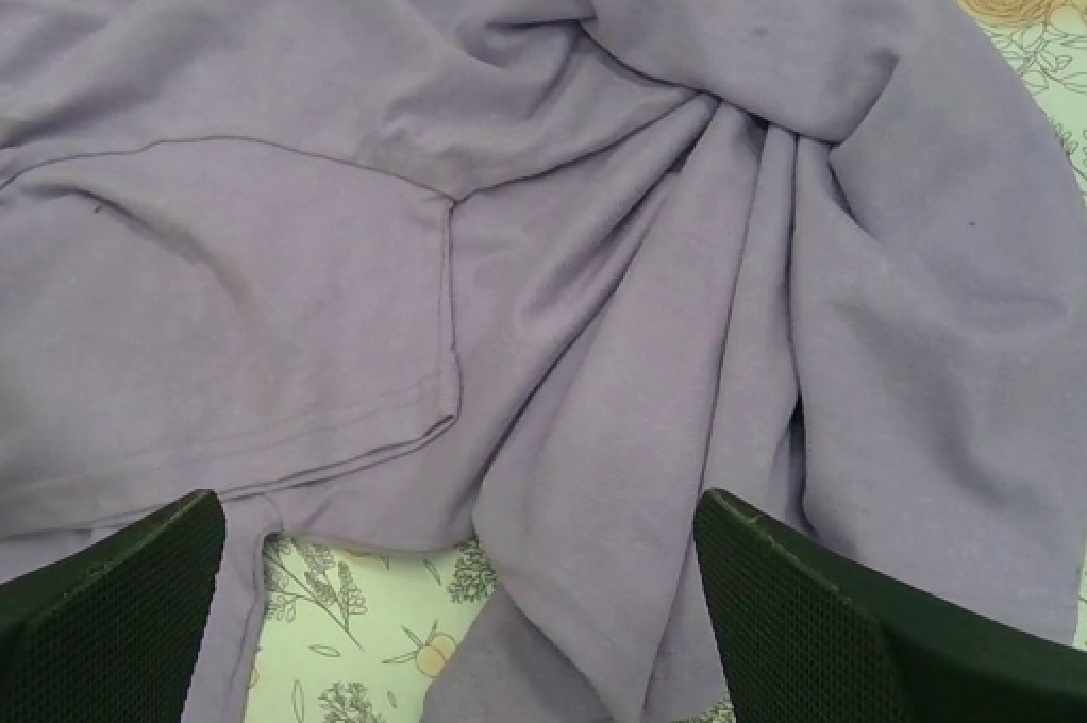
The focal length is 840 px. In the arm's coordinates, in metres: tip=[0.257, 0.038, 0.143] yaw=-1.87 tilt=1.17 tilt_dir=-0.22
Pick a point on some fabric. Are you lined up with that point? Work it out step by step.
Fabric: at (428, 213)
Where the gripper would land if it went straight down: (524, 564)
Gap right in the picture ≈ -0.037 m
Gap up in the picture ≈ 0.134 m
Picture right, in the arm's axes = (cos(yaw), sin(yaw)) = (cos(-1.87), sin(-1.87)) = (-0.295, -0.956)
Picture up, in the arm's axes = (-sin(yaw), cos(yaw)) = (0.956, -0.295)
Move = gap right × picture right + gap up × picture up = -0.037 × (-0.295, -0.956) + 0.134 × (0.956, -0.295) = (0.139, -0.004) m
New position = tip + move = (0.257, 0.038) + (0.139, -0.004) = (0.396, 0.034) m
Distance to move = √(0.139² + (-0.004)²) = 0.139 m
Lined up (within 0.02 m)? 0.139 ≥ 0.02, so no
